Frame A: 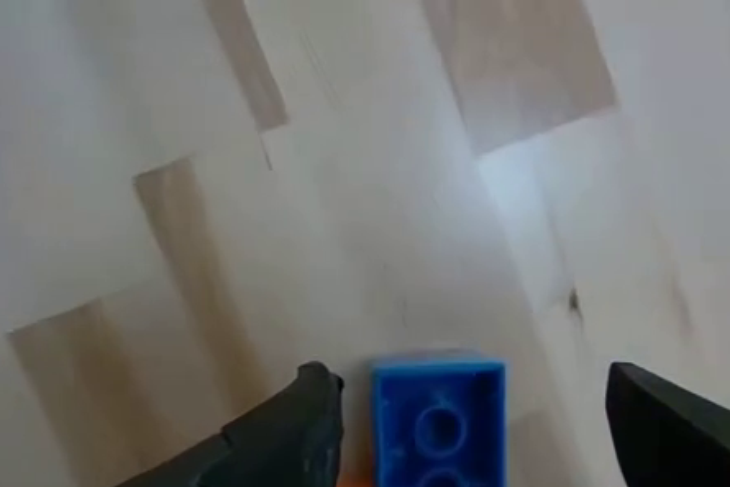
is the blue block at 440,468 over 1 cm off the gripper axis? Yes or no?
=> yes
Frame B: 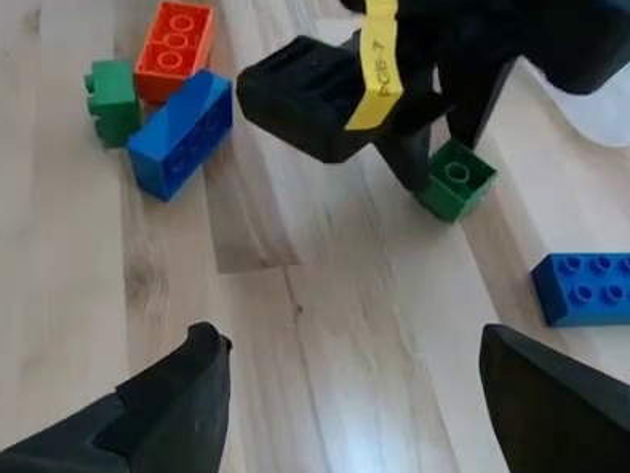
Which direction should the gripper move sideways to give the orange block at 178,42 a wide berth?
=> right
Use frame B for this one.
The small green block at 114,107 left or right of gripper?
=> left
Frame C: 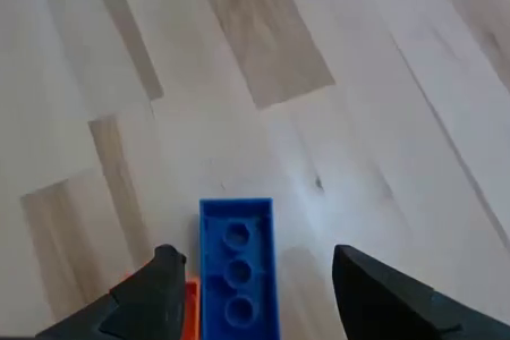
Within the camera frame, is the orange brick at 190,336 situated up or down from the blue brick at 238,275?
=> down
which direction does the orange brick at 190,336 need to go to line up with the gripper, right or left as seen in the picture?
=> right
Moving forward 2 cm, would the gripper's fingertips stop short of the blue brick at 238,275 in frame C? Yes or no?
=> yes
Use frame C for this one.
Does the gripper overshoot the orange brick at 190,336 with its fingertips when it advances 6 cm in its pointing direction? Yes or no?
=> yes
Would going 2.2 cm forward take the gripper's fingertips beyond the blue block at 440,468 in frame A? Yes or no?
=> yes
